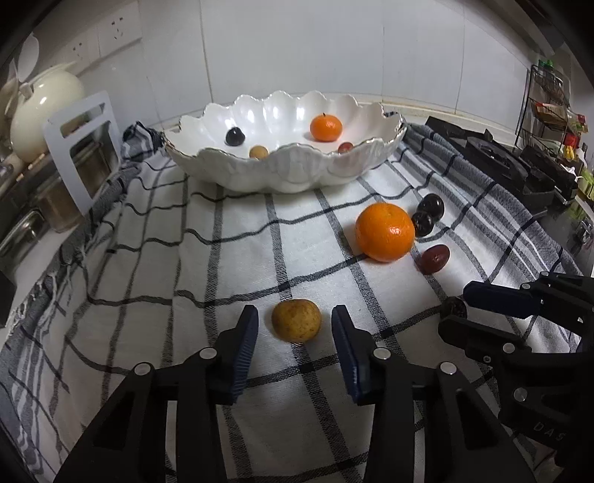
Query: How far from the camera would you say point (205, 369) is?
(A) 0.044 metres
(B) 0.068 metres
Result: B
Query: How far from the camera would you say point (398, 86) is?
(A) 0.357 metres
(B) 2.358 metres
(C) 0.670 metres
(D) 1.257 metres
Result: A
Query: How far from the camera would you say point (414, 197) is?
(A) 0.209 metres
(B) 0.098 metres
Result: A
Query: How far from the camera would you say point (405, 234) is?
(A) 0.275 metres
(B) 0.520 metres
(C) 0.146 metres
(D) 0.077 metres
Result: C
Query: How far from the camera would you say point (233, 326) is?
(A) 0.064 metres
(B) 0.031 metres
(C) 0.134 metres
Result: C
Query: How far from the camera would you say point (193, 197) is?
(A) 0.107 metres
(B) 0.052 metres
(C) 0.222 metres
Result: C
